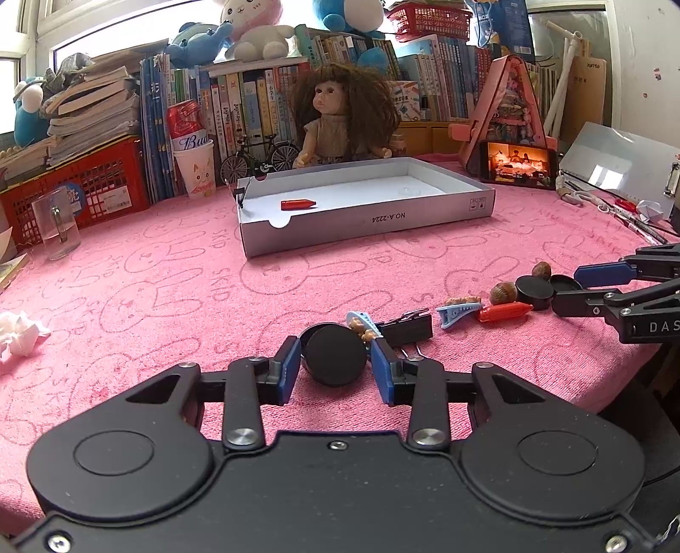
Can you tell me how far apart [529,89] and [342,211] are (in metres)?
0.47

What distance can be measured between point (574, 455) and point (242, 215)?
409 millimetres

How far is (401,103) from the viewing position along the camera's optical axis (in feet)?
2.10

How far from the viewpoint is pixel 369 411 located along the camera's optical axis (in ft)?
0.49

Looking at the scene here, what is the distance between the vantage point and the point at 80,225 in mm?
493

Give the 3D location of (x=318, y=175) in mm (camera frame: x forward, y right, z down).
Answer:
(509, -33, -152)

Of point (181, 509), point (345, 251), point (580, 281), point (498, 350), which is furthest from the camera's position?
point (345, 251)

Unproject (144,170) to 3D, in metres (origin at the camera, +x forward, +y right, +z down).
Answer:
(0.527, -0.388, -0.195)

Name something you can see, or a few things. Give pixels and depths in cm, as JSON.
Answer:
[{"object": "black disc", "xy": [336, 360], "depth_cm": 16.4}]

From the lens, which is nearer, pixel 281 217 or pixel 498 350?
pixel 498 350

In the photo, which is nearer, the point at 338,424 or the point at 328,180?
the point at 338,424

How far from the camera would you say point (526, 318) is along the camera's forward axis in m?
0.20

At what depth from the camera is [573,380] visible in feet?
0.47

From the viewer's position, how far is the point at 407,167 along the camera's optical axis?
0.54 meters

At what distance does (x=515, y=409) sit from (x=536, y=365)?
124mm

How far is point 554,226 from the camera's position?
33.6cm

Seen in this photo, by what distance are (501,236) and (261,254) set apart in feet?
0.84

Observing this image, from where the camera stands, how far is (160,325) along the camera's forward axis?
0.21 meters
